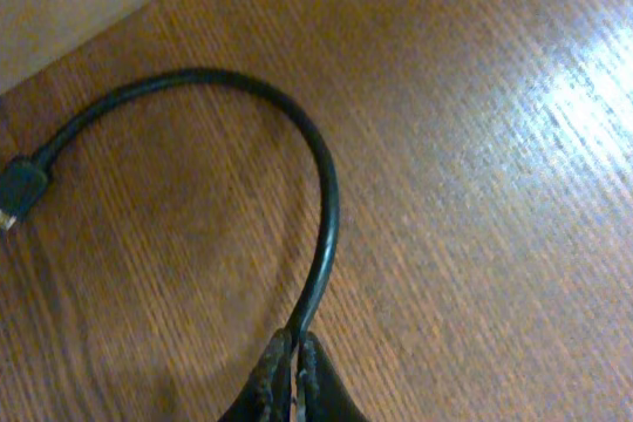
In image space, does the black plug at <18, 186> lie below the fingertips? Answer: No.
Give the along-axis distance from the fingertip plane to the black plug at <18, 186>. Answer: Around 0.061 m to go.
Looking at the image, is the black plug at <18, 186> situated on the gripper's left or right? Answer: I'm going with left.
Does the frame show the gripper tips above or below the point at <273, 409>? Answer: In the frame, the gripper tips are above the point at <273, 409>.
